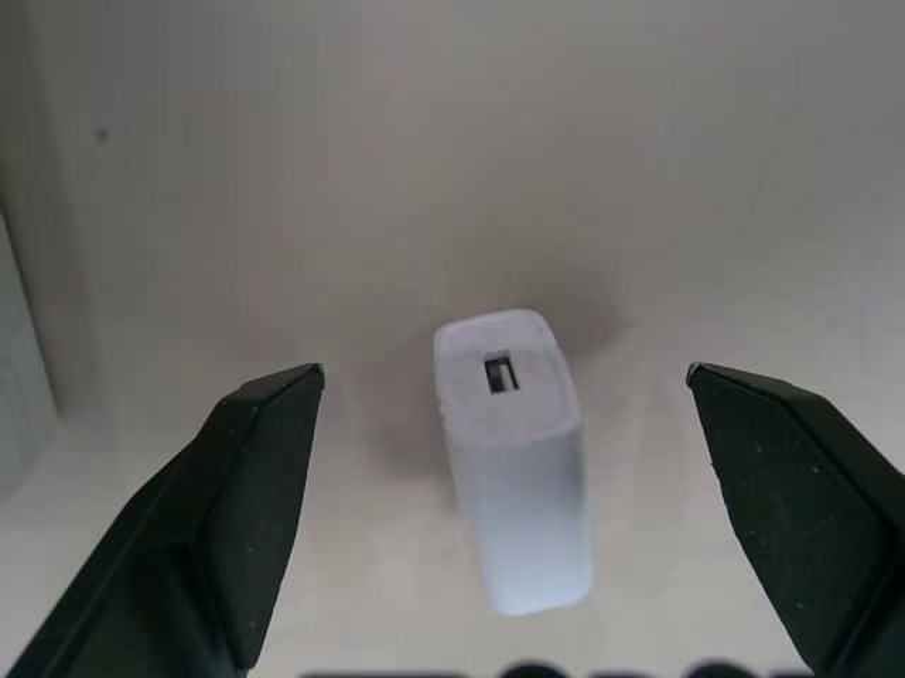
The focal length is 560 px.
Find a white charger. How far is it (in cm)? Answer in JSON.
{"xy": [511, 459], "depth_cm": 8.5}
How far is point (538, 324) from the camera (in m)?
0.102
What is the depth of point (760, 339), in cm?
11.4
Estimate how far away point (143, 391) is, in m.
0.110
